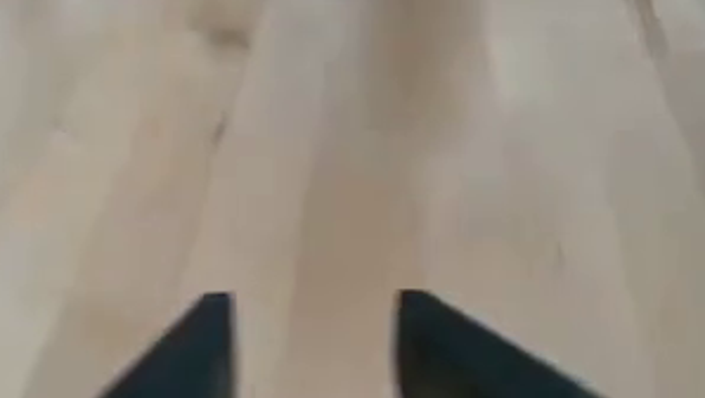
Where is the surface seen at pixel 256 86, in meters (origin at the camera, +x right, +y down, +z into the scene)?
(-0.055, -0.063, 0.431)

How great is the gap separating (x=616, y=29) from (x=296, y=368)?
33.0 cm

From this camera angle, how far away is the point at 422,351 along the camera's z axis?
102 millimetres

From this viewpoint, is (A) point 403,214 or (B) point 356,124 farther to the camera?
(B) point 356,124

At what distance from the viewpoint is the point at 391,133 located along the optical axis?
0.409 m

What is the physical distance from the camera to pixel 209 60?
44.7 cm

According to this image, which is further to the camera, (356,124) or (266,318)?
(356,124)

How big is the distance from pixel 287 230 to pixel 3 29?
9.74 inches

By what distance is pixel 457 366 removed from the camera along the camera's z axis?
90 mm

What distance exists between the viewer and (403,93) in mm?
438

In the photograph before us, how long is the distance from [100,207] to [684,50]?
1.182ft

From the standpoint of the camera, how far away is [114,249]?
1.080ft

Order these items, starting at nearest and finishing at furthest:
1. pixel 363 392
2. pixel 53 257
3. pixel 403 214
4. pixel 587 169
pixel 363 392 → pixel 53 257 → pixel 403 214 → pixel 587 169

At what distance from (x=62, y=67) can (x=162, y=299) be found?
0.189m

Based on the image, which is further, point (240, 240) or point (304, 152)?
point (304, 152)

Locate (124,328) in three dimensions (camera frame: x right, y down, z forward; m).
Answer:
(-0.092, 0.052, 0.298)

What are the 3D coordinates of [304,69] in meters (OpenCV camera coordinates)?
(-0.030, -0.075, 0.449)

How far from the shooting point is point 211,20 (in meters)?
0.482

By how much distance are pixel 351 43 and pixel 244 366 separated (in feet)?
0.799

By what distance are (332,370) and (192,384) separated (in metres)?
0.224

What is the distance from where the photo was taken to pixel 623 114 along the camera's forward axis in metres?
0.440

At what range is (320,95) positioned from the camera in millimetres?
430

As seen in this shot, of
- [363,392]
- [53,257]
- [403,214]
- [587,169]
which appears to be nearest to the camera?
[363,392]
